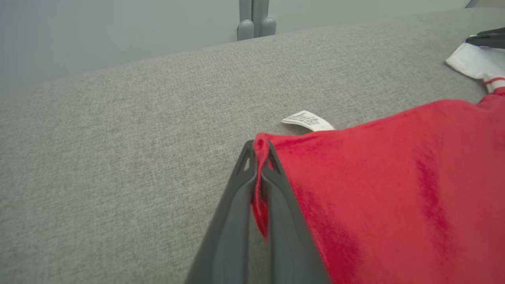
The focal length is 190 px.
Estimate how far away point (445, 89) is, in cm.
16.9
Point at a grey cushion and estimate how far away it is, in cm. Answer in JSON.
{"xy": [125, 135], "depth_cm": 13.6}
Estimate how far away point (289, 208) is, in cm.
6.6
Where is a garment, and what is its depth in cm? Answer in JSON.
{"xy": [397, 178], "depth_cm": 11.8}
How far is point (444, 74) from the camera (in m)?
0.181
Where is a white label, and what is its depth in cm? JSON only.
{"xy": [304, 118], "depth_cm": 14.0}
